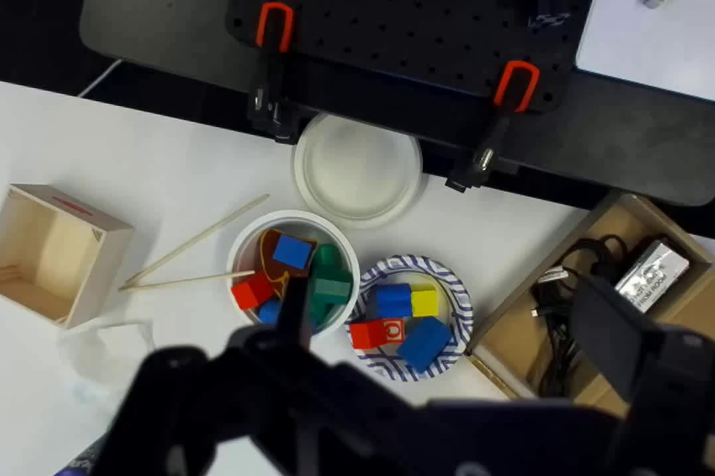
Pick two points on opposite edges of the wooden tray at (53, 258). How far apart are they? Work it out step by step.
Physical size ≈ 14.8 cm
Edges: (27, 308), (78, 202)
Size in the image = sqrt((78 - 27)^2 + (308 - 202)^2) = 118 px
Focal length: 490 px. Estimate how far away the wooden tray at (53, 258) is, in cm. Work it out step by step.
Distance from the camera = focal length * physical size / size in the image = 490 * 14.8 / 118 = 61.5 cm
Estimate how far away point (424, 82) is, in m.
0.43
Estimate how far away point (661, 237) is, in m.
0.55
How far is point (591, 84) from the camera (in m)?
0.43
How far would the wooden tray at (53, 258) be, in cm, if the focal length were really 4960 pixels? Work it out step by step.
Distance from the camera = focal length * physical size / size in the image = 4960 * 14.8 / 118 = 622.1 cm
